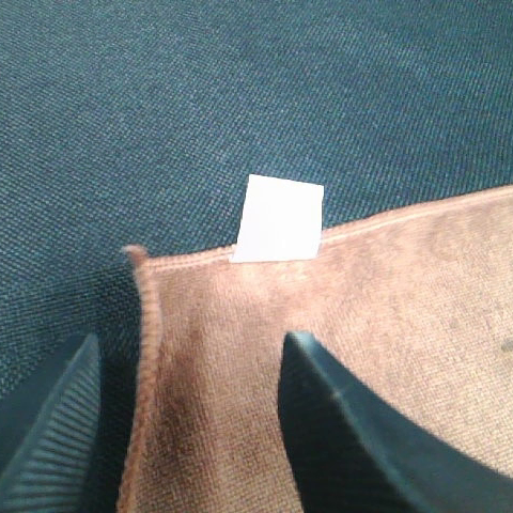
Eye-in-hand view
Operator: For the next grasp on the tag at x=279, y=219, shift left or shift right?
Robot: Right.
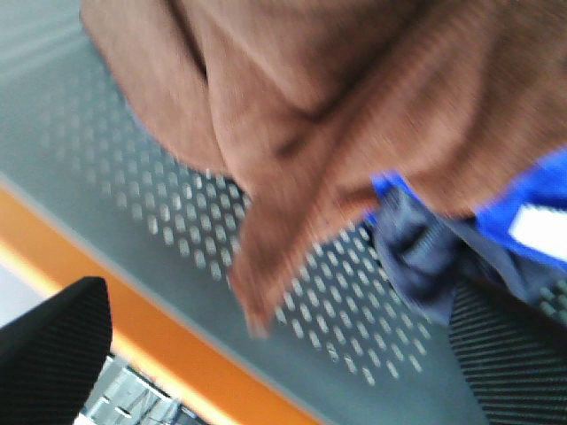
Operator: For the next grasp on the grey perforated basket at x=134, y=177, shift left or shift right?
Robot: Left.
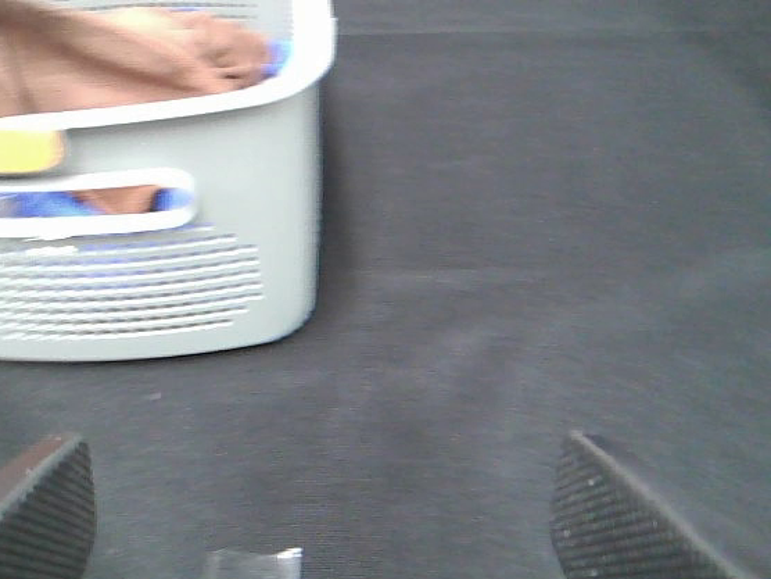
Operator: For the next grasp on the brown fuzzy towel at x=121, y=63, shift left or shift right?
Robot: Left.
